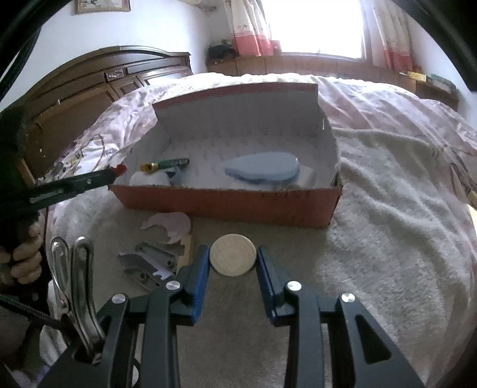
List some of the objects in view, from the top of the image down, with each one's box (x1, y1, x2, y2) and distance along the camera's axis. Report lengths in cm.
1. red cardboard box: [111, 82, 342, 227]; 29.4 cm
2. light blue plastic object: [223, 152, 300, 182]; 17.1 cm
3. small wooden block: [176, 235, 195, 273]; 17.3 cm

